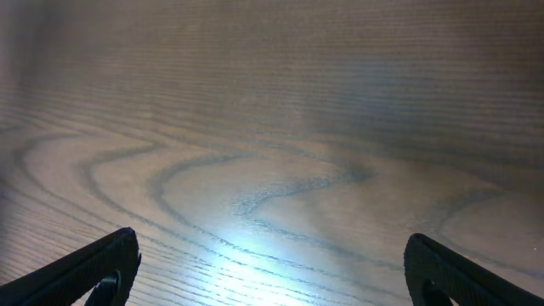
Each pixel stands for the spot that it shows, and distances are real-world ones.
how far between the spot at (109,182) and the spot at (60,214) 0.072 m
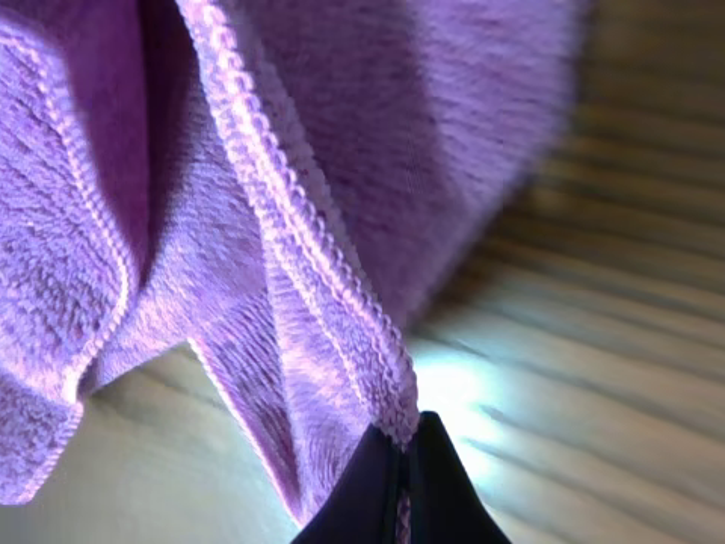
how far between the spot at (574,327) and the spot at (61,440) 0.177 m
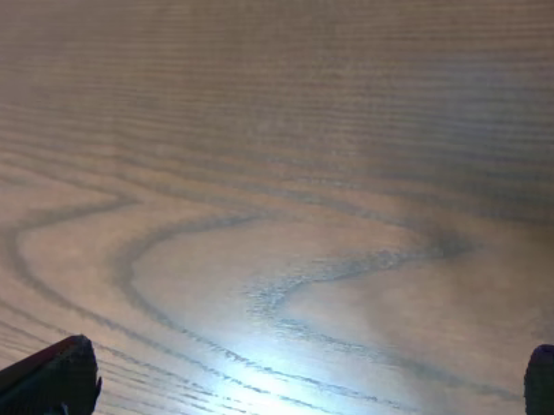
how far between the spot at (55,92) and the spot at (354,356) 0.260 m
